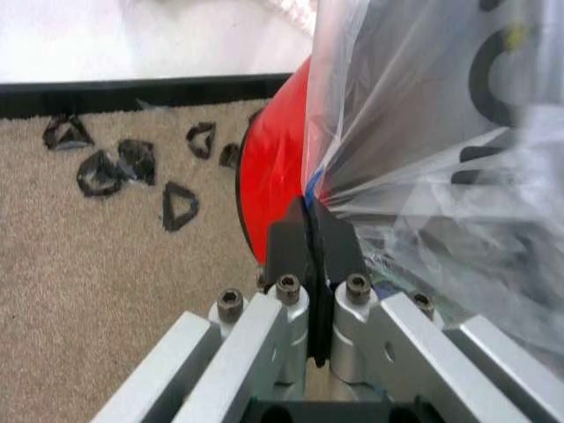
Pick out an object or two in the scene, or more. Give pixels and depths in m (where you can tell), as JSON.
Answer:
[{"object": "trash bin", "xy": [274, 189]}, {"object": "garbage bag", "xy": [423, 133]}, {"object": "black baseboard", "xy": [132, 92], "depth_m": 0.484}]

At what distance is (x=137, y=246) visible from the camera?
0.44m

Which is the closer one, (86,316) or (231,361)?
(231,361)

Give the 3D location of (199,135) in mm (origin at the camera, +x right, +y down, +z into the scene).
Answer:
(-152, -110, 540)

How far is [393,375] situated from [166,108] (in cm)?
54.6

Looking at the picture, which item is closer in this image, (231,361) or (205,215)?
(231,361)

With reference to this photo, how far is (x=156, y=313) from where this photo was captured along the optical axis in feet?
1.36

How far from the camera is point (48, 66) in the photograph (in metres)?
0.41

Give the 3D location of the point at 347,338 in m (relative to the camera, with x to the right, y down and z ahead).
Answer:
(0.021, 0.030, 0.091)

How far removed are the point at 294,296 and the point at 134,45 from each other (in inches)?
18.16

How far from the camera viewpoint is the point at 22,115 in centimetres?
43.7

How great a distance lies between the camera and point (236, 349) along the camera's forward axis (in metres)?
0.07

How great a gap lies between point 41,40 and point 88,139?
0.391ft

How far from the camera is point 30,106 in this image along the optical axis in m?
0.43

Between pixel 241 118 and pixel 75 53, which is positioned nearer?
pixel 75 53

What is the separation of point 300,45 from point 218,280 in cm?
36.6

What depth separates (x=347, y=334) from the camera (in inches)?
3.55

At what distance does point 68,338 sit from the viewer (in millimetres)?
370
